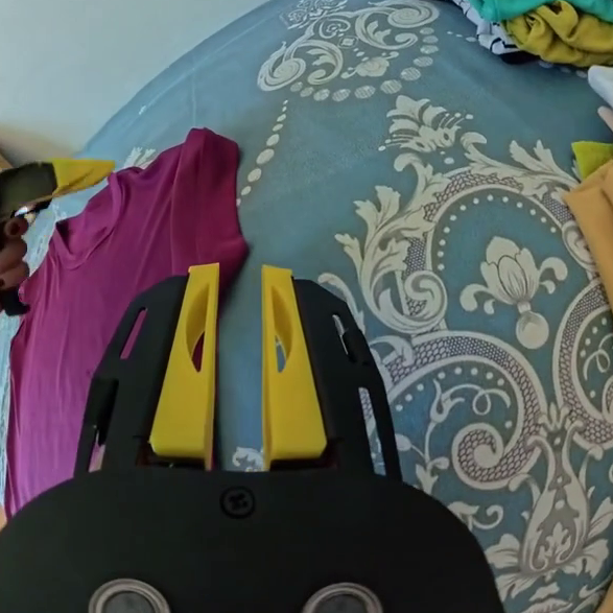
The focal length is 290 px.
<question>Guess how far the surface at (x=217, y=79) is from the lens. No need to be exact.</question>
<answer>35 cm</answer>
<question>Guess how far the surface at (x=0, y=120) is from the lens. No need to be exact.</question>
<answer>42 cm</answer>
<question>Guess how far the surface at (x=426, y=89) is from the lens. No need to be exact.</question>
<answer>20 cm</answer>
